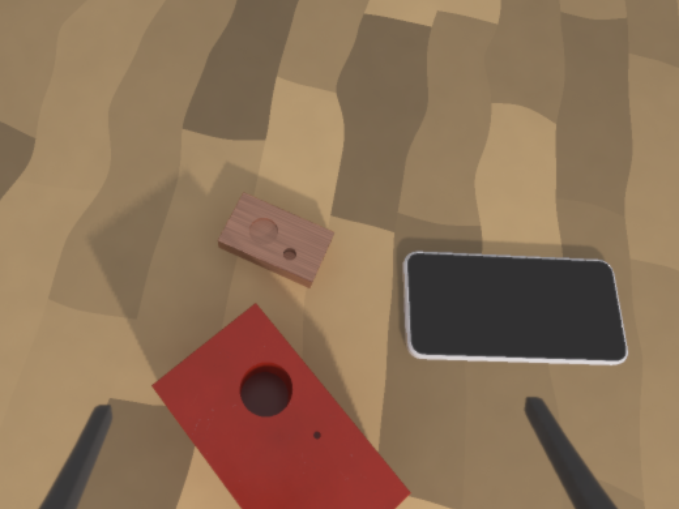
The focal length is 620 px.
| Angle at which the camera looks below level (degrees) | 71 |
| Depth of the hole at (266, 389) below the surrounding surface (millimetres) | 45 |
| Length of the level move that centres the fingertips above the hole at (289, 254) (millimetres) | 120 |
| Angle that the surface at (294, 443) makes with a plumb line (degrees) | 90 |
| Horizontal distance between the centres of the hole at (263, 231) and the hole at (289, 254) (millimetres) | 25 |
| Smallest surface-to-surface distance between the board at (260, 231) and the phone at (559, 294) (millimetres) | 54 |
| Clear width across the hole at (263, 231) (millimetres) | 20 |
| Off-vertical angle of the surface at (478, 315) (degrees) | 90 |
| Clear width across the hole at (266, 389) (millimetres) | 30 |
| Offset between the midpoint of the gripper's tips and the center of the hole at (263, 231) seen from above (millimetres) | 137 |
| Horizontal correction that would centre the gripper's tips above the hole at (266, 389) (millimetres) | 27 |
